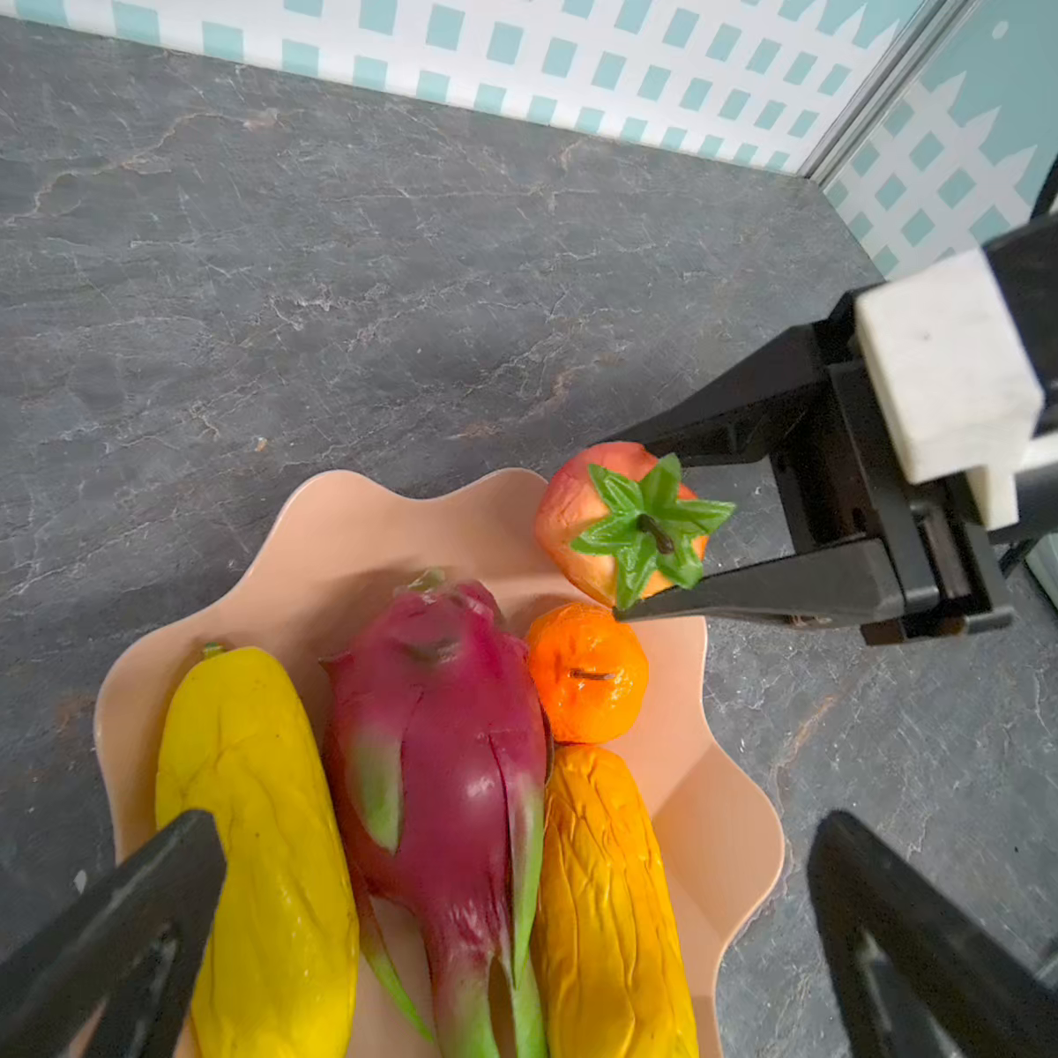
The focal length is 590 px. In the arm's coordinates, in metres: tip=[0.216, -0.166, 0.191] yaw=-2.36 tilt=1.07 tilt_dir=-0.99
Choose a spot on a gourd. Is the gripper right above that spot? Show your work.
Gourd: pixel (607, 897)
Going straight down, the gripper lands at: (374, 885)
Gap right in the picture: about 0.080 m
Gap up in the picture: about -0.003 m
Picture right, in the arm's axes = (cos(yaw), sin(yaw)) = (cos(-2.36), sin(-2.36)) = (-0.710, -0.704)
Picture up, in the arm's axes = (-sin(yaw), cos(yaw)) = (0.704, -0.710)
Move = gap right * picture right + gap up * picture up = 0.080 * (-0.710, -0.704) + (-0.003) * (0.704, -0.710) = (-0.059, -0.054) m
Target = tip + move = (0.216, -0.166) + (-0.059, -0.054) = (0.157, -0.220) m
Distance to move = sqrt((-0.059)^2 + (-0.054)^2) = 0.080 m
Lined up (within 0.02 m)? 0.080 >= 0.02, so no
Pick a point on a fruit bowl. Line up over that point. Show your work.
Fruit bowl: pixel (352, 549)
Going straight down, the gripper lands at: (374, 885)
Gap right in the picture: about -0.021 m
Gap up in the picture: about 0.118 m
Picture right, in the arm's axes = (cos(yaw), sin(yaw)) = (cos(-2.36), sin(-2.36)) = (-0.710, -0.704)
Picture up, in the arm's axes = (-sin(yaw), cos(yaw)) = (0.704, -0.710)
Move = gap right * picture right + gap up * picture up = -0.021 * (-0.710, -0.704) + 0.118 * (0.704, -0.710) = (0.098, -0.069) m
Target = tip + move = (0.216, -0.166) + (0.098, -0.069) = (0.314, -0.235) m
Distance to move = sqrt(0.098^2 + (-0.069)^2) = 0.120 m
Already lined up (within 0.02 m)? 0.120 >= 0.02, so no
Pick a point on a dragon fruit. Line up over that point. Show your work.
Dragon fruit: pixel (442, 761)
Going straight down, the gripper lands at: (374, 885)
Gap right in the picture: about 0.014 m
Gap up in the picture: about 0.031 m
Picture right, in the arm's axes = (cos(yaw), sin(yaw)) = (cos(-2.36), sin(-2.36)) = (-0.710, -0.704)
Picture up, in the arm's axes = (-sin(yaw), cos(yaw)) = (0.704, -0.710)
Move = gap right * picture right + gap up * picture up = 0.014 * (-0.710, -0.704) + 0.031 * (0.704, -0.710) = (0.012, -0.032) m
Target = tip + move = (0.216, -0.166) + (0.012, -0.032) = (0.228, -0.198) m
Distance to move = sqrt(0.012^2 + (-0.032)^2) = 0.034 m
Already lined up (within 0.02 m)? 0.034 >= 0.02, so no
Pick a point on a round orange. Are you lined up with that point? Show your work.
Round orange: pixel (587, 673)
Going straight down, the gripper lands at: (374, 885)
Gap right in the picture: about 0.081 m
Gap up in the picture: about 0.073 m
Picture right, in the arm's axes = (cos(yaw), sin(yaw)) = (cos(-2.36), sin(-2.36)) = (-0.710, -0.704)
Picture up, in the arm's axes = (-sin(yaw), cos(yaw)) = (0.704, -0.710)
Move = gap right * picture right + gap up * picture up = 0.081 * (-0.710, -0.704) + 0.073 * (0.704, -0.710) = (-0.006, -0.109) m
Target = tip + move = (0.216, -0.166) + (-0.006, -0.109) = (0.210, -0.275) m
Distance to move = sqrt((-0.006)^2 + (-0.109)^2) = 0.109 m
Lined up (within 0.02 m)? 0.109 >= 0.02, so no
